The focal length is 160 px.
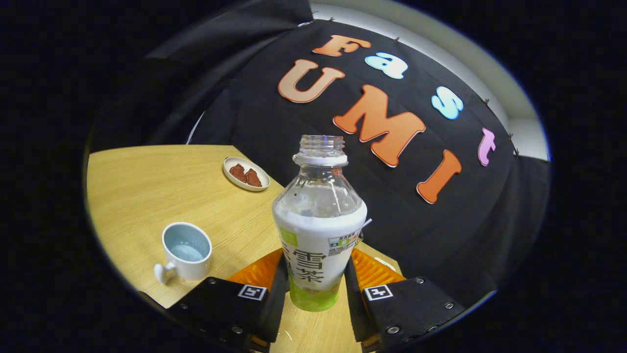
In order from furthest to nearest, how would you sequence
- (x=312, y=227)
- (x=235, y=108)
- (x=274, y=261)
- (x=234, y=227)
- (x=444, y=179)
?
(x=235, y=108) > (x=444, y=179) > (x=234, y=227) > (x=274, y=261) > (x=312, y=227)

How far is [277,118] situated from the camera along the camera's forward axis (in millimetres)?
747

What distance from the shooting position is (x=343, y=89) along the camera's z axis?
25.47 inches

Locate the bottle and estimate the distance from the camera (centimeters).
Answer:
(317, 225), 7.9 centimeters

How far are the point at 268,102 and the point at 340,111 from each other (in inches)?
15.81

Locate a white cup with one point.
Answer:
(184, 252)

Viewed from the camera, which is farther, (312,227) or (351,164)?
(351,164)

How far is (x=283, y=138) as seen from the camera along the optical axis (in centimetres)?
75.2

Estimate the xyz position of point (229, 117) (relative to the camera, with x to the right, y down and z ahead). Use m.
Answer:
(-0.558, -0.473, 0.822)

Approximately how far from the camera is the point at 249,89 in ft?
2.51

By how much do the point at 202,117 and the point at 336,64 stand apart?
983 millimetres

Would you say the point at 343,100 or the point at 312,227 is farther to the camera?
the point at 343,100

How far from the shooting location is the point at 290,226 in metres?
0.08

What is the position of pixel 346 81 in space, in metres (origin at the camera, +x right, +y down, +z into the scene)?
(0.141, -0.575, 0.636)

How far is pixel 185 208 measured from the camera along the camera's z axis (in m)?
0.30

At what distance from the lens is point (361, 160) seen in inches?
26.74

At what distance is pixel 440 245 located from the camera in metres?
0.64

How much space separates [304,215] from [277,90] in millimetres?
907

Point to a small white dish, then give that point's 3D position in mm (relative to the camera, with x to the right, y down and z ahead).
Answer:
(246, 173), at (-297, -44, 623)

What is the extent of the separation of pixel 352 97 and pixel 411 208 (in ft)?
2.15
